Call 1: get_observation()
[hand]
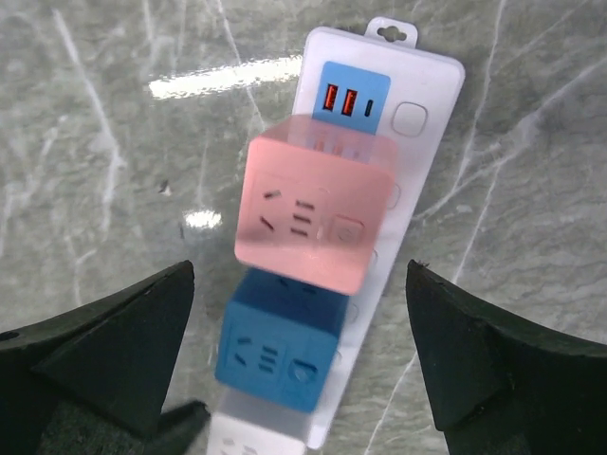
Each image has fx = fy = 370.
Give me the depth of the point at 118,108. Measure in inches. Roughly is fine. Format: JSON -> {"estimate_in": 10}
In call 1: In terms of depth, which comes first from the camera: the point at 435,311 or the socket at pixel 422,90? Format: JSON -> {"estimate": "point at 435,311"}
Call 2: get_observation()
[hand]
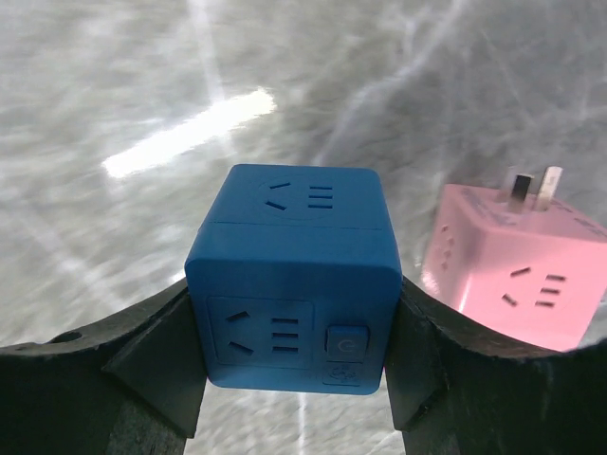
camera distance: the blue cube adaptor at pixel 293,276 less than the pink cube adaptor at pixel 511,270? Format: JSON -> {"estimate": true}
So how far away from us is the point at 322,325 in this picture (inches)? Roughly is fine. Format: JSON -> {"estimate_in": 4}
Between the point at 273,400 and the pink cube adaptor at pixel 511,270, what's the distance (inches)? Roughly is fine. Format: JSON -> {"estimate_in": 8}
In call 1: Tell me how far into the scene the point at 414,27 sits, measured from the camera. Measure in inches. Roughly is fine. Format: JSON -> {"estimate_in": 8}
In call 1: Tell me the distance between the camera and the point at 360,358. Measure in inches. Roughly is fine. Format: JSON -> {"estimate_in": 12}
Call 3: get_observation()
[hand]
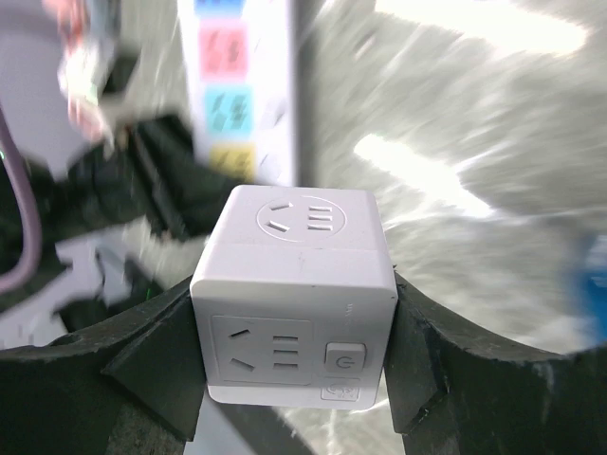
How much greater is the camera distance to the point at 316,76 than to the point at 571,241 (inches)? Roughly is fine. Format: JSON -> {"estimate_in": 3}
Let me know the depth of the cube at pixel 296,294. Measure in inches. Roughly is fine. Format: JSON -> {"estimate_in": 4}
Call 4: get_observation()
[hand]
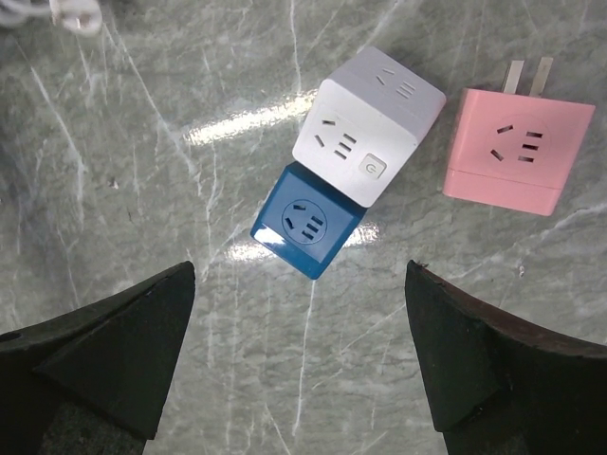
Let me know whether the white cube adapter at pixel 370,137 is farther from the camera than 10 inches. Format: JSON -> {"estimate": false}
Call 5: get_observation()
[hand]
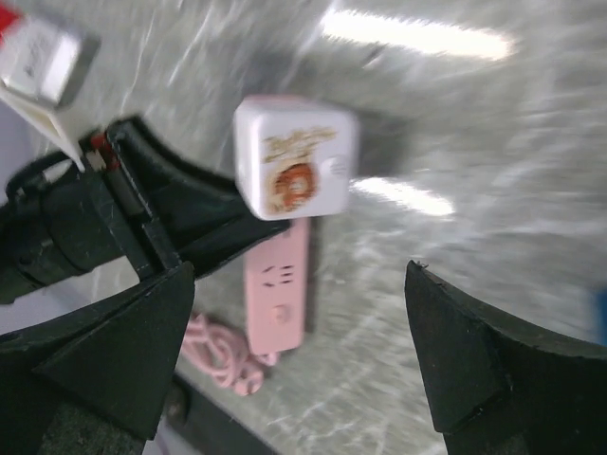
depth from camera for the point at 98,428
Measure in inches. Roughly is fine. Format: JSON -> {"estimate_in": 3}
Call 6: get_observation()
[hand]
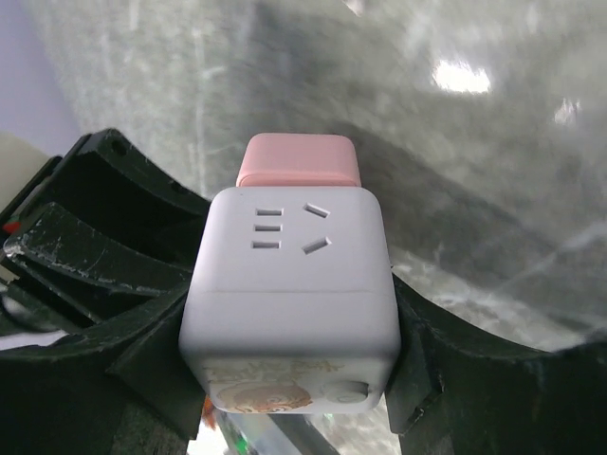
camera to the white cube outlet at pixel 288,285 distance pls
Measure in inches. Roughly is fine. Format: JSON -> {"estimate_in": 4}
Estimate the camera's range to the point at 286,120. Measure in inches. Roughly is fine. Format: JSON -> {"estimate_in": 7}
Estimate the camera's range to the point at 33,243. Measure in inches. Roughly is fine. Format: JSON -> {"estimate_in": 5}
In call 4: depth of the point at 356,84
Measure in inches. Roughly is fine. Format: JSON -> {"estimate_in": 8}
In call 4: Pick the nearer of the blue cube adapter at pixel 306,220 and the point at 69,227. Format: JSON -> {"estimate": "blue cube adapter at pixel 306,220"}
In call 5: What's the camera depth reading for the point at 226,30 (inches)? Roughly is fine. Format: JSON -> {"estimate_in": 11}
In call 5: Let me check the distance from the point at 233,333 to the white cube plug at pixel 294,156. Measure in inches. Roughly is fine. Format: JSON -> {"estimate_in": 10}
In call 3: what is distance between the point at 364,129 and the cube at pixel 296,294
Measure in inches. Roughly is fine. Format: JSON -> {"estimate_in": 7}
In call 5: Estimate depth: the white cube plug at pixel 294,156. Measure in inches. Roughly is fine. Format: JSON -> {"estimate_in": 7}
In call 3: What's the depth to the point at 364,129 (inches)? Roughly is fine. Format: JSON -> {"estimate_in": 10}
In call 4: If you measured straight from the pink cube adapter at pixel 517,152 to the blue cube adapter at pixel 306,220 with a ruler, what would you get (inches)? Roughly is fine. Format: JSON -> {"estimate_in": 5}
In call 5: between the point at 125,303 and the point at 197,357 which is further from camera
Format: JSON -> {"estimate": "point at 197,357"}
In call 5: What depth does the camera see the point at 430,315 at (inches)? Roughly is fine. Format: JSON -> {"estimate_in": 4}
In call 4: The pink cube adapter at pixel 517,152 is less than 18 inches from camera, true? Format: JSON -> {"estimate": true}
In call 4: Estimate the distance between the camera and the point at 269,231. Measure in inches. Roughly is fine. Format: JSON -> {"estimate_in": 10}
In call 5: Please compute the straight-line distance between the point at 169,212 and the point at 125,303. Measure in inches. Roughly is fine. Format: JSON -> {"estimate_in": 5}
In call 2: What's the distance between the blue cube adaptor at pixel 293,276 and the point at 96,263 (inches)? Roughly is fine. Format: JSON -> {"estimate_in": 8}
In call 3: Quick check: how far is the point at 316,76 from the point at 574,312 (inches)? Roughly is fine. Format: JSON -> {"estimate_in": 9}
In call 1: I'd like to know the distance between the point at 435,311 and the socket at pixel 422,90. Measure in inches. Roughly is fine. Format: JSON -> {"estimate_in": 5}
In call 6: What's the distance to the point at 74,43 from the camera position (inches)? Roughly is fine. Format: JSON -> {"estimate_in": 14}
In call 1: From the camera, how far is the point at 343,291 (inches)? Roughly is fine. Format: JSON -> {"estimate_in": 6}
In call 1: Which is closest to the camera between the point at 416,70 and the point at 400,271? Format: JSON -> {"estimate": "point at 416,70"}
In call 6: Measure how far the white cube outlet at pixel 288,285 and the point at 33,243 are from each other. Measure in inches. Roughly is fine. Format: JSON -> {"estimate_in": 4}
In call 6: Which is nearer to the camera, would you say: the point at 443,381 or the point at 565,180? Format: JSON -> {"estimate": "point at 443,381"}
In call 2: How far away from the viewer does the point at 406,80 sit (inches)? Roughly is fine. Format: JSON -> {"estimate_in": 7}
